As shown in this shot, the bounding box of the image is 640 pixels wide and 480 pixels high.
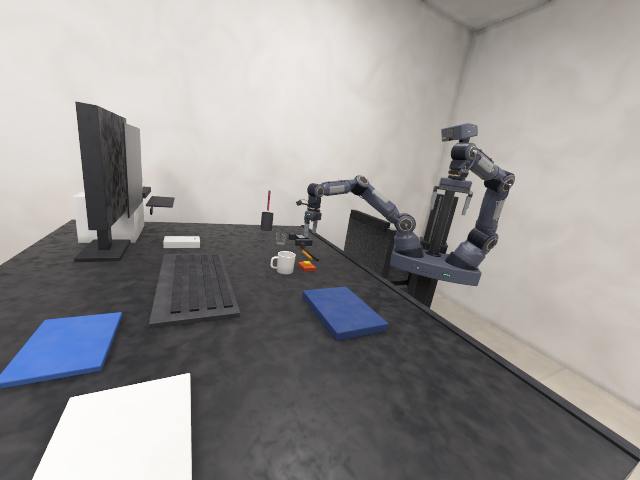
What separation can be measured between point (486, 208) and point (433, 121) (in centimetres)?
225.7

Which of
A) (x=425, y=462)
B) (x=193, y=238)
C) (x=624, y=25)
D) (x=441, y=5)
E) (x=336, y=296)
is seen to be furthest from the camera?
(x=441, y=5)

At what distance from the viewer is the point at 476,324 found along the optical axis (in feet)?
8.80

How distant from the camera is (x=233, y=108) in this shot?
212.4 cm

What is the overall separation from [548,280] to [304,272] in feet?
7.56

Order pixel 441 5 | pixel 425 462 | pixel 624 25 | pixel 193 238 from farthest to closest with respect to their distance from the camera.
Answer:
pixel 441 5 → pixel 624 25 → pixel 193 238 → pixel 425 462

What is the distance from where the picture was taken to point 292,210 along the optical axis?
2.62m

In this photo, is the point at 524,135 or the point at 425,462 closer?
the point at 425,462

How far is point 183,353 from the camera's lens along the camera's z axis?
0.72 meters

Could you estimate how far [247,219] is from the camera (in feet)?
8.05

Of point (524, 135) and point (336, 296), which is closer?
point (336, 296)

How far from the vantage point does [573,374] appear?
2.12m

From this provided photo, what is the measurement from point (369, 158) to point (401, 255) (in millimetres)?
1686

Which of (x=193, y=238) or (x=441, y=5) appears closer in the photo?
(x=193, y=238)

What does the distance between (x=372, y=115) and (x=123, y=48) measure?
208.2 centimetres

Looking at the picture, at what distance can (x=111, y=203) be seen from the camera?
3.590 feet

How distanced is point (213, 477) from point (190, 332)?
0.43 meters

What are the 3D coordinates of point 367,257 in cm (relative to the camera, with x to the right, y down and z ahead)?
(36.8, 13.6, 201.9)

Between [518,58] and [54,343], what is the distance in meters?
3.77

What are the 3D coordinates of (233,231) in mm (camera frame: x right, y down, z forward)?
(-635, -62, 1911)

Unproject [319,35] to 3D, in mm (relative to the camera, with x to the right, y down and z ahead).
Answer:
(-4, -1757, 2237)

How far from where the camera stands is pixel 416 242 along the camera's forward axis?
1.45 m

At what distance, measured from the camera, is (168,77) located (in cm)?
188.6
